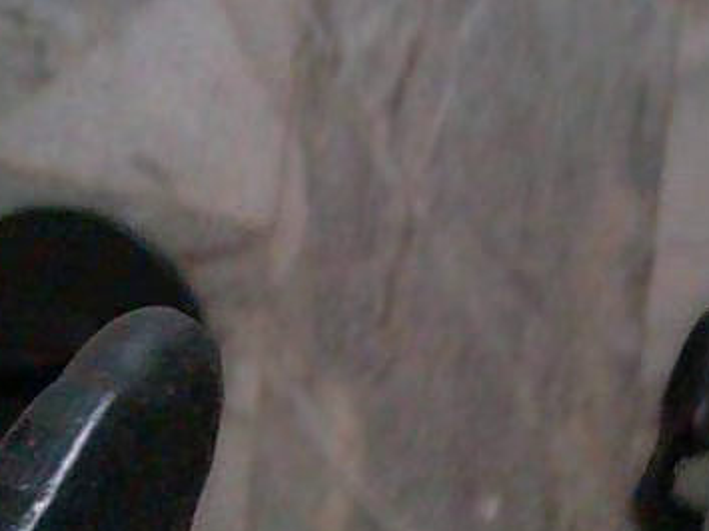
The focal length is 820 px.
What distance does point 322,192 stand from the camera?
0.709 m

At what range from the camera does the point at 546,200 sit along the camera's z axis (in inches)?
25.95

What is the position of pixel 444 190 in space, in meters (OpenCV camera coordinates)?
(0.077, -0.062, 0.682)

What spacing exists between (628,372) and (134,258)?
1.429 ft

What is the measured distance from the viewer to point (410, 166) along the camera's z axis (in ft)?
2.262

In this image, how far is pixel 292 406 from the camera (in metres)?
0.715

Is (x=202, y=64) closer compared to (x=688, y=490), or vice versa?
(x=688, y=490)

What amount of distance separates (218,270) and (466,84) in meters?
0.269

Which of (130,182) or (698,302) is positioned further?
(130,182)

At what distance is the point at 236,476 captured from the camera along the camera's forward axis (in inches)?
28.69

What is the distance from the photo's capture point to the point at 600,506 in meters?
0.645

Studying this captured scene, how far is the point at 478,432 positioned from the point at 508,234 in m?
0.168

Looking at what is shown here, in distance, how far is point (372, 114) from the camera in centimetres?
69.8

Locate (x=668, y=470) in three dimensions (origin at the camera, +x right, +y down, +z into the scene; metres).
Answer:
(0.253, 0.165, 0.626)

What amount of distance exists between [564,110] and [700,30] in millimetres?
122

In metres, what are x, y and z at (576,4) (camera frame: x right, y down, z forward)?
(0.181, -0.211, 0.655)

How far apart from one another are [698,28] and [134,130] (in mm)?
490

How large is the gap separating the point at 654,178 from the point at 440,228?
178 mm

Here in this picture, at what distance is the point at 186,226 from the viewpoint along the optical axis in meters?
0.742

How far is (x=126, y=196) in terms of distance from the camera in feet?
2.487
